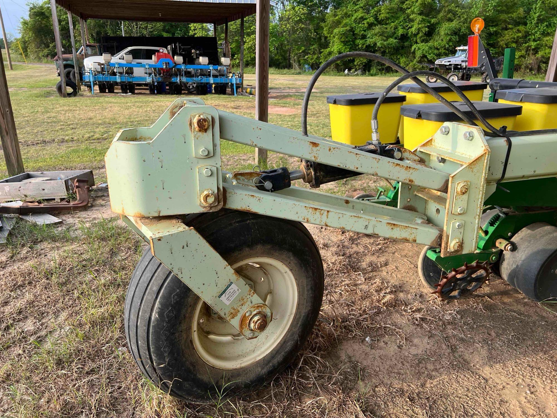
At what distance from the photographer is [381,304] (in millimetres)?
2740

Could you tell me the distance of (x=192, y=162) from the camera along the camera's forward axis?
5.20 ft

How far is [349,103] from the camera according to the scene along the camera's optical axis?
311cm

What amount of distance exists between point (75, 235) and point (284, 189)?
2402mm

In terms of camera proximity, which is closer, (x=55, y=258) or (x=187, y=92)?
(x=55, y=258)

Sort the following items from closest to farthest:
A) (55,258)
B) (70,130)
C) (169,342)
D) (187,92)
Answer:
(169,342) < (55,258) < (70,130) < (187,92)

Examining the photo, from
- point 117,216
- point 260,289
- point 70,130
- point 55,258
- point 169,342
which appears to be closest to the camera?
point 169,342

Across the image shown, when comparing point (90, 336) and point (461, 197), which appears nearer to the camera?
point (461, 197)

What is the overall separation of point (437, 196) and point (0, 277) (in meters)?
2.86

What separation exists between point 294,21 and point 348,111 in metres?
38.8

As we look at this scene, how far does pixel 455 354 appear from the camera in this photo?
2307mm

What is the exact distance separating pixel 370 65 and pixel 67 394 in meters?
35.3

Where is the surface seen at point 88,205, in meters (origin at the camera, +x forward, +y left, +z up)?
(4.35, 1.90, 0.03)

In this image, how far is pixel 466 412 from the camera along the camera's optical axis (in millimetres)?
1922

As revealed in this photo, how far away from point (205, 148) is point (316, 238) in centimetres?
224

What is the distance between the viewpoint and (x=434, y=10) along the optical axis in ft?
119

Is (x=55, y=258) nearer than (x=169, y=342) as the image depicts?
No

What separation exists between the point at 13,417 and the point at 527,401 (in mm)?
2254

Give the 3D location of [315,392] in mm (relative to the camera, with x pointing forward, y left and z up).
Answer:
(2006, -172, -846)

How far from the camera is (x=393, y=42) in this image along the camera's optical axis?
35188mm

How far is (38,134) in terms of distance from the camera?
7.95 metres

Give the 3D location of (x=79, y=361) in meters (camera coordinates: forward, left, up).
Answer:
(2.16, 0.99, -0.76)

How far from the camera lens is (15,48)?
48000 millimetres
